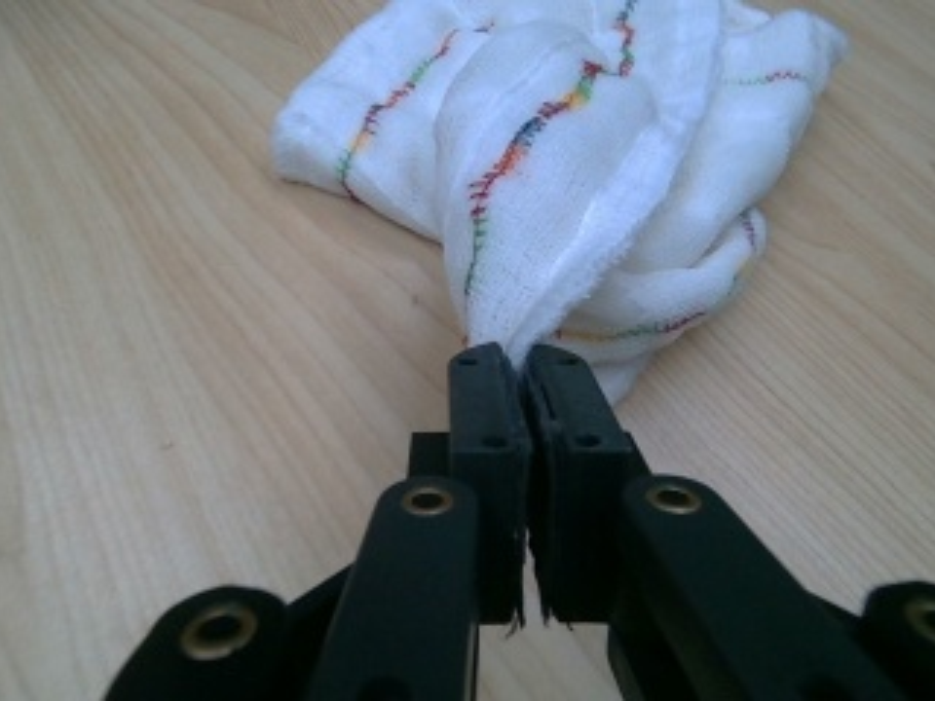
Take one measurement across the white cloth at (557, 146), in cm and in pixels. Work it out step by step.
Real span ≈ 14.7 cm
Edge pixels: (330, 54), (766, 231)
Span in pixels = √((766 - 330)² + (231 - 54)²) = 471 px
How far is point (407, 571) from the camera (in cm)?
6.0
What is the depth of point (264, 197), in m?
0.196
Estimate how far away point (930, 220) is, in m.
0.207
